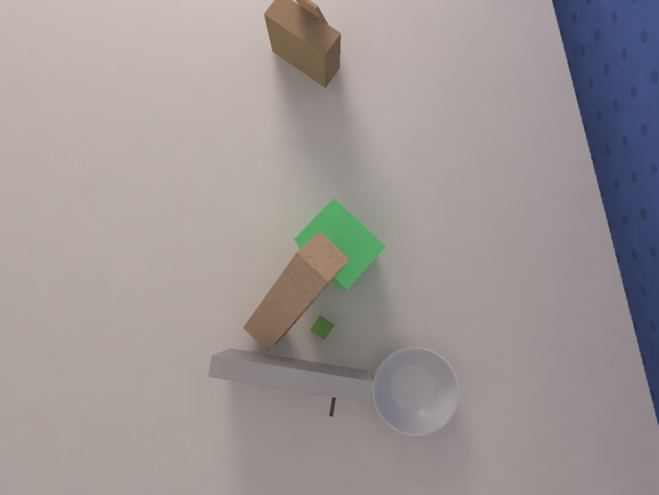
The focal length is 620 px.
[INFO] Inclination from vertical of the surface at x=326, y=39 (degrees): 90
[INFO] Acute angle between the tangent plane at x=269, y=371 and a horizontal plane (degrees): 0
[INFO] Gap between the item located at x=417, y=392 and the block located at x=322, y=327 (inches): 3.3
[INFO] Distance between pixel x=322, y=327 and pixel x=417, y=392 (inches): 6.5
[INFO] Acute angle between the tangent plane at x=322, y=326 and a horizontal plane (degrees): 0
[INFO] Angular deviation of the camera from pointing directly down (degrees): 6
